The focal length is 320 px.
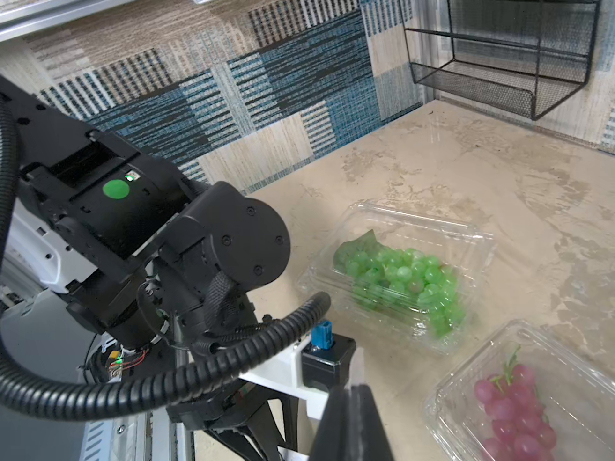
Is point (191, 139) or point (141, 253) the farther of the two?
point (191, 139)

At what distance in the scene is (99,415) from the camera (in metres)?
0.098

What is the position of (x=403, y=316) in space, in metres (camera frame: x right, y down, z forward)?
(0.123, 0.102, 0.389)

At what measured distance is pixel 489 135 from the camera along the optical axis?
60.7cm

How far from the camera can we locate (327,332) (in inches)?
8.94

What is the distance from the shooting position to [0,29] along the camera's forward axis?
54.8 centimetres

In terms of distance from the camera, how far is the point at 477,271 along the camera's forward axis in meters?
0.396

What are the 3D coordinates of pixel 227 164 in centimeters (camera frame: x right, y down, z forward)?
(-18.1, -14.6, 77.8)

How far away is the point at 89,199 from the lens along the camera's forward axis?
8.62 inches

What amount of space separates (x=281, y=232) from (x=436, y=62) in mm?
750

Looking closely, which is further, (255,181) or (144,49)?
(255,181)

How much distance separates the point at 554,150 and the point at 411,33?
441mm

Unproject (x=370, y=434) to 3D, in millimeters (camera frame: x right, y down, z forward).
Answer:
(15, 44, 73)

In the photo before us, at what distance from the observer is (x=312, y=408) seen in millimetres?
222

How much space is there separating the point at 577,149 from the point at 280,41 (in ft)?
2.003

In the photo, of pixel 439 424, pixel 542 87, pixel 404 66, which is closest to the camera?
pixel 439 424

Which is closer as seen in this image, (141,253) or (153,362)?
(141,253)

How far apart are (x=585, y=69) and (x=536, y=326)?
418 millimetres

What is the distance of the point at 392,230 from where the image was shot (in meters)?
0.509

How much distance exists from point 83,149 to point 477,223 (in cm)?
47.1

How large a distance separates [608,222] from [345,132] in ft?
1.953

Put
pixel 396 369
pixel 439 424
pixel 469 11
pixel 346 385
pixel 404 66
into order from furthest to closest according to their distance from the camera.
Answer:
1. pixel 404 66
2. pixel 469 11
3. pixel 396 369
4. pixel 439 424
5. pixel 346 385

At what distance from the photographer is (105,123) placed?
2.192ft
